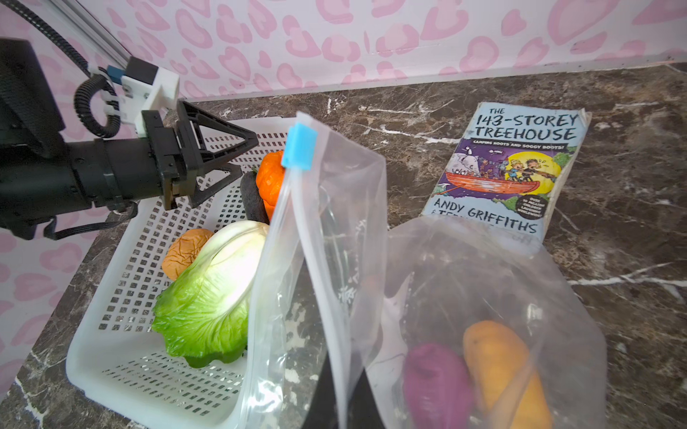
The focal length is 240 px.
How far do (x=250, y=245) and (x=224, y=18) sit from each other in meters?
0.44

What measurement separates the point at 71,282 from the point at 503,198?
2.766 ft

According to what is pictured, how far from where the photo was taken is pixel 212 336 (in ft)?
0.92

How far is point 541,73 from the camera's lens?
37.9 centimetres

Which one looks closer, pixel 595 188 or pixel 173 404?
pixel 173 404

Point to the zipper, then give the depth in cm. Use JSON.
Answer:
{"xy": [299, 147], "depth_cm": 9.0}

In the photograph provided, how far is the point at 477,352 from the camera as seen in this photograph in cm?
24.0

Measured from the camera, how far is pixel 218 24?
471 mm

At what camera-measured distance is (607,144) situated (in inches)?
12.20

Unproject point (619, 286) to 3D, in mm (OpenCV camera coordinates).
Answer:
(294, 70, 254)

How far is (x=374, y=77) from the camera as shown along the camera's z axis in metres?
0.49

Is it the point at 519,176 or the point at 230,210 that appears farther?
the point at 230,210

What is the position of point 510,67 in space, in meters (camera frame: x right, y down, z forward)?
(0.282, -0.232, 0.402)

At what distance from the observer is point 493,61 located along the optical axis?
0.41 m

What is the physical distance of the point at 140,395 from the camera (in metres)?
0.25

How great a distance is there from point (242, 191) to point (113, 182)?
0.19 metres

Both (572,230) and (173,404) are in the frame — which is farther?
(572,230)

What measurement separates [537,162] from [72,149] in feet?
1.58
